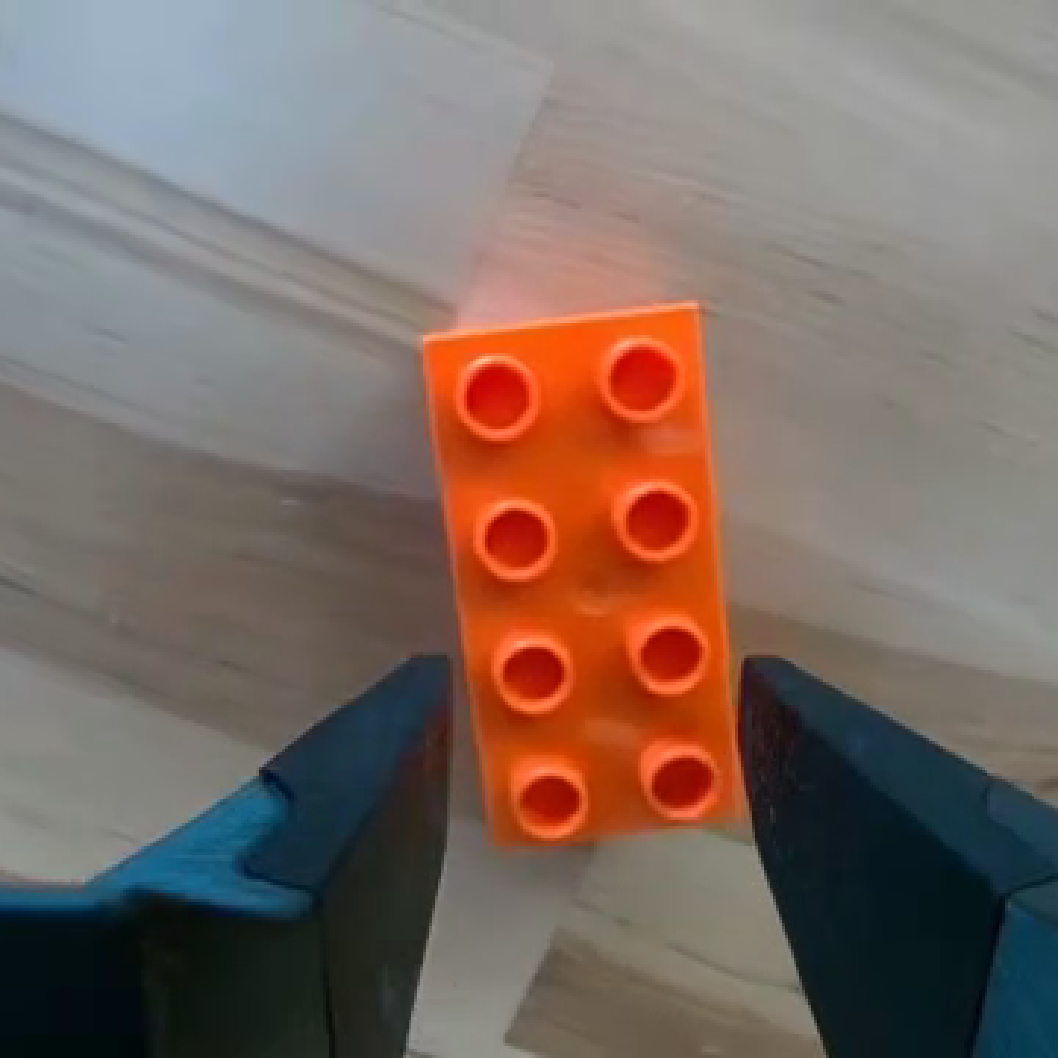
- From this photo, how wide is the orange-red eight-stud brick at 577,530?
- roughly 3.1 centimetres
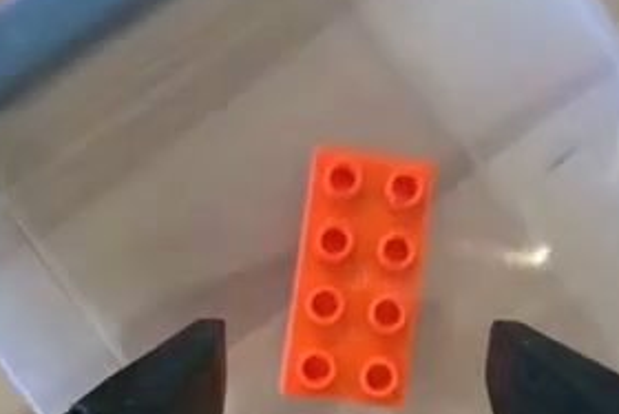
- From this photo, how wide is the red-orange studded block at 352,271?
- roughly 3.2 centimetres
